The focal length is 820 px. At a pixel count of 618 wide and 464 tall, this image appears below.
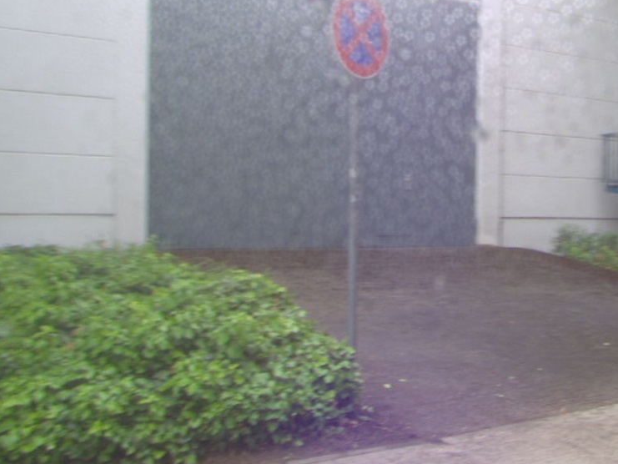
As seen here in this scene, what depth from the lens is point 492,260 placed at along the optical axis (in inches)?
472

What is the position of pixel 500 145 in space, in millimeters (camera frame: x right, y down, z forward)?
(3484, -1503, 14425)

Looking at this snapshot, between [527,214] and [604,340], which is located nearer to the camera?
[604,340]

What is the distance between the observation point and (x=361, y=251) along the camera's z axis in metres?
12.1

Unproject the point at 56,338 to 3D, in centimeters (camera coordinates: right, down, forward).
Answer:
(-144, 59, 500)

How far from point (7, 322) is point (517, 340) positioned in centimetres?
446

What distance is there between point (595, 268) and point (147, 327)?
8.76 metres

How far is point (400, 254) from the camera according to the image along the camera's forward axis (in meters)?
12.1

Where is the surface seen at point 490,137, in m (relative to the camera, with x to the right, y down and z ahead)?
(3.25, -1.62, 14.25)

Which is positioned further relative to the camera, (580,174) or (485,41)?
(580,174)

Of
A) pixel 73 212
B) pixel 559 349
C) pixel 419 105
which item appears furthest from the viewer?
pixel 419 105

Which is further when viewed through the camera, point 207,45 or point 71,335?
point 207,45

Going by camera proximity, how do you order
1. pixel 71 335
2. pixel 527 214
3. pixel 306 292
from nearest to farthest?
1. pixel 71 335
2. pixel 306 292
3. pixel 527 214

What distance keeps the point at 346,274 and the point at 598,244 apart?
531cm

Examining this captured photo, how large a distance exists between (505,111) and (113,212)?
710 cm

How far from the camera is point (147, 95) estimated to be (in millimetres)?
11554

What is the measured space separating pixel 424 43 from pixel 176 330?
979cm

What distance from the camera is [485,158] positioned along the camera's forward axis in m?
14.3

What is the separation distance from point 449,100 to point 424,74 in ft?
2.19

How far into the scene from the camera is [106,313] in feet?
18.0

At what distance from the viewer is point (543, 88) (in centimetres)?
1485

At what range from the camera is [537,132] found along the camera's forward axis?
1487 cm

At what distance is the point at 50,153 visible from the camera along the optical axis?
439 inches
